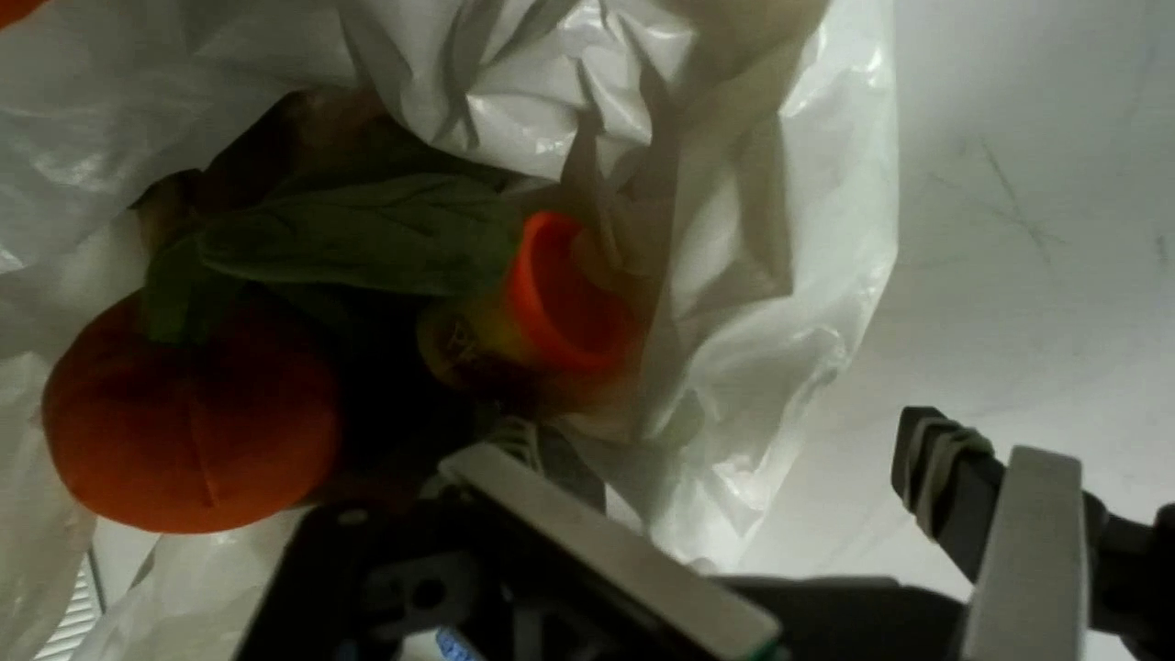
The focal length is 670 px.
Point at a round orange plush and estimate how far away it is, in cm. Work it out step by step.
Position in the image: (183, 423)
Opposite edges: (182, 532), (198, 346)
Size in the image = sqrt((198 - 182)^2 + (532 - 346)^2) = 187 px
True size ≈ 5.0 cm
Distance = focal length * true size / size in the image = 670 * 5.0 / 187 = 17.9 cm
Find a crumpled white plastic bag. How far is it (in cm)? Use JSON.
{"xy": [771, 221], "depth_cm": 15.2}
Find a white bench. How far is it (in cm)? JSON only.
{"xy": [1028, 229], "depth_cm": 17.0}
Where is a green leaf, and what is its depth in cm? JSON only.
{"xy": [359, 235], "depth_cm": 17.5}
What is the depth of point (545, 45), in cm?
17.7
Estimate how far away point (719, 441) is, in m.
0.17
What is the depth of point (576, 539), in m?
0.09
